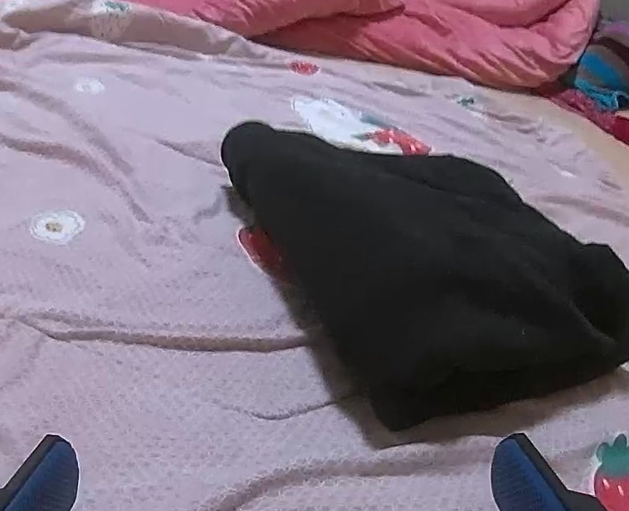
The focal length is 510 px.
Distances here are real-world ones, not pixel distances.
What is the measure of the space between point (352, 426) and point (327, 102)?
47.3 cm

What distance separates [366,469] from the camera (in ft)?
0.603

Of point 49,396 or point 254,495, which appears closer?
point 254,495

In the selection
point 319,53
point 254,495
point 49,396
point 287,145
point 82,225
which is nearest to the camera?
point 254,495

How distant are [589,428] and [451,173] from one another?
21.0 cm

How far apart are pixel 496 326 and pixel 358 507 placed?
0.325 feet

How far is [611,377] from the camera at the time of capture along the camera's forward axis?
0.903 feet

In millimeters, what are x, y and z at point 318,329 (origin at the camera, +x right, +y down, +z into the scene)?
(2, 39, 268)

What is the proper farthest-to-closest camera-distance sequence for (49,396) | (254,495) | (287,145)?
(287,145), (49,396), (254,495)

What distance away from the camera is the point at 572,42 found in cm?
130.5

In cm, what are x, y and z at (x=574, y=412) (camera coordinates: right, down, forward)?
(14.3, 8.1, 24.3)

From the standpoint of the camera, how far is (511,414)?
23.6 cm

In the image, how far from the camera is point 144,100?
483 millimetres

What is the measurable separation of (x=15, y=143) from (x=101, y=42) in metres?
0.312

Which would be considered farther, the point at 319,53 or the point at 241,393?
the point at 319,53

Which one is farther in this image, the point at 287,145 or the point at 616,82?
the point at 616,82

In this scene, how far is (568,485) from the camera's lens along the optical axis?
0.194 meters

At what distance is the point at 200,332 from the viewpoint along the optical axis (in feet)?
0.803

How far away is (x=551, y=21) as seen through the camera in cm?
134.8

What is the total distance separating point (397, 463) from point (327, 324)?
76 mm

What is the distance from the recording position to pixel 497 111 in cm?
79.9

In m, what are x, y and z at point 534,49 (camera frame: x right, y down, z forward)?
(0.606, -0.573, 1.235)

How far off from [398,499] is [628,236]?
0.458m
